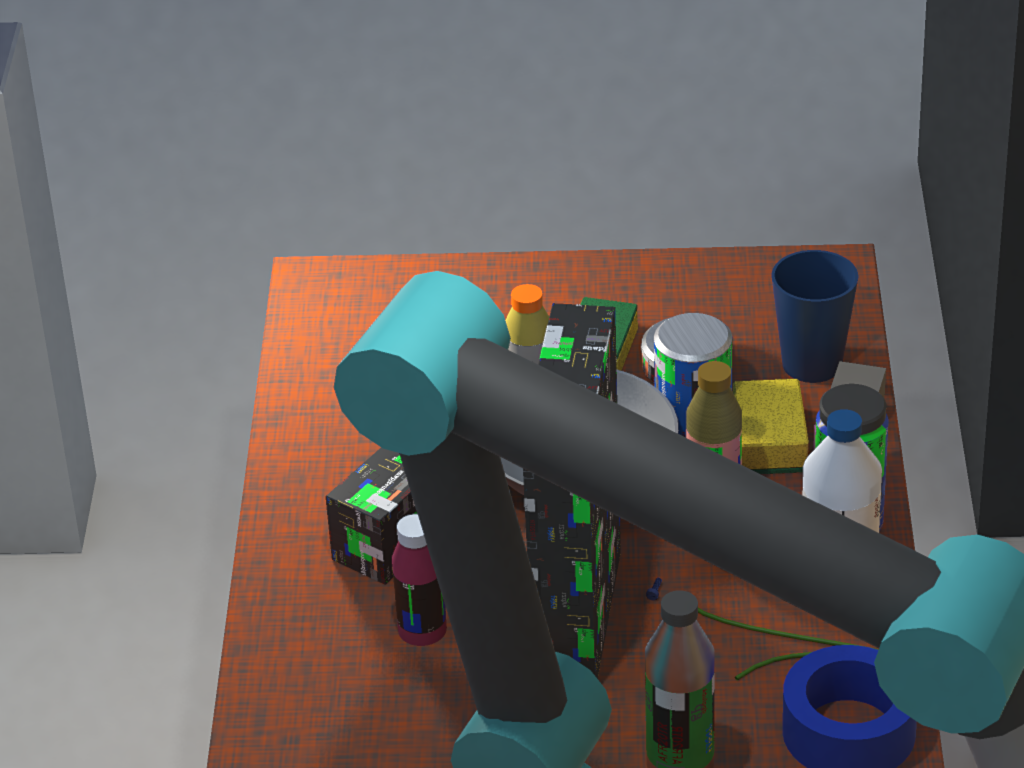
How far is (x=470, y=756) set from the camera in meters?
2.39

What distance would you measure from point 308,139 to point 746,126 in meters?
0.67

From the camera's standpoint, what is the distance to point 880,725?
2.50 m

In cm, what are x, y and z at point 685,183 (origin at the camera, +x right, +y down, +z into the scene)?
(26.0, -30.0, 447.2)

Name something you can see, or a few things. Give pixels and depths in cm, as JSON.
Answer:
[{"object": "bottle", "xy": [679, 688], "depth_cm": 244.9}]

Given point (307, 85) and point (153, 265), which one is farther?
point (307, 85)

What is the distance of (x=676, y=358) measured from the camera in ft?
9.20

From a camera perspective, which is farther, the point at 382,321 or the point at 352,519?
the point at 352,519

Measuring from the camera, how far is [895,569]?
207.7cm

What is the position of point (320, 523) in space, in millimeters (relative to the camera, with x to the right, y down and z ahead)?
(-180, 131, 2803)

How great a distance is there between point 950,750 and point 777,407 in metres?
0.84

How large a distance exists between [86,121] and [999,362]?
5.465 feet

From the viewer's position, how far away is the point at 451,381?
2168mm

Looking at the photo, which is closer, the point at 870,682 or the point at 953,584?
the point at 953,584

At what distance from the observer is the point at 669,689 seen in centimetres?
245.2

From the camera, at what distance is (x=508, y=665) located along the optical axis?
233.2 cm

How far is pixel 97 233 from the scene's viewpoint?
4.43 metres

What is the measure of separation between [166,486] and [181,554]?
14.0cm
